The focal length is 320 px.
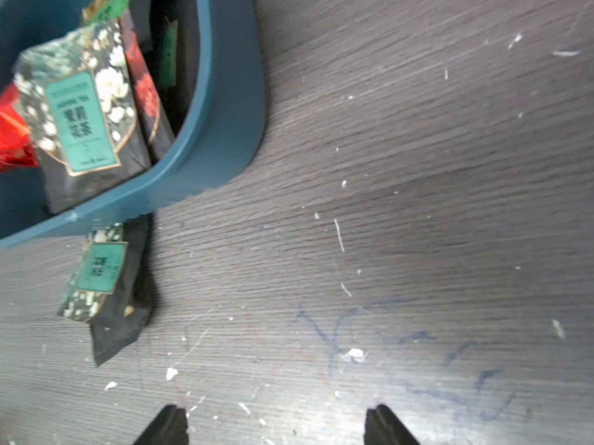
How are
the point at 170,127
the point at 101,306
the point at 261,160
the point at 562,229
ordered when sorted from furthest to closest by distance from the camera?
the point at 101,306, the point at 261,160, the point at 170,127, the point at 562,229

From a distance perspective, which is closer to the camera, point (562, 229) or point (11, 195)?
point (562, 229)

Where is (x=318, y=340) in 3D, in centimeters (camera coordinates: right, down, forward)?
(1.1, 5.9, 16.9)

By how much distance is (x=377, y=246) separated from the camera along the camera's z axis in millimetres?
157

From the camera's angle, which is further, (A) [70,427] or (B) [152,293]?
(A) [70,427]

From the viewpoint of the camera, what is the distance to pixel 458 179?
0.142 metres

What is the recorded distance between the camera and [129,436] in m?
0.239

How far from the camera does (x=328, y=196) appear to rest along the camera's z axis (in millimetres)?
171

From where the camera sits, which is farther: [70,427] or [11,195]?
[70,427]

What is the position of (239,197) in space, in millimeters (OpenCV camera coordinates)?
(-37, -14, 200)

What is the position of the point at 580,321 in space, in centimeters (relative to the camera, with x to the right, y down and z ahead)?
(10.4, 3.4, 12.0)

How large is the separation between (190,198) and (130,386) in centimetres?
15.0

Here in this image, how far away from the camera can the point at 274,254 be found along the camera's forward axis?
18.5cm

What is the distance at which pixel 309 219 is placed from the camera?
6.92 inches

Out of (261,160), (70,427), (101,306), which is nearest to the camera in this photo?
(261,160)

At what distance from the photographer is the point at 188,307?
21.7 cm

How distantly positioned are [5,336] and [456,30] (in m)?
0.512

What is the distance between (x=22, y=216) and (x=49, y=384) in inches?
6.70

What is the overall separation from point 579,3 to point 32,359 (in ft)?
1.594

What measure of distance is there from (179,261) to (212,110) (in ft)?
0.398

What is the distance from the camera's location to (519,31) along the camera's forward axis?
5.32 inches

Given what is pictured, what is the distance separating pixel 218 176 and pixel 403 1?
12.0cm

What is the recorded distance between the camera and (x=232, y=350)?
19.7cm
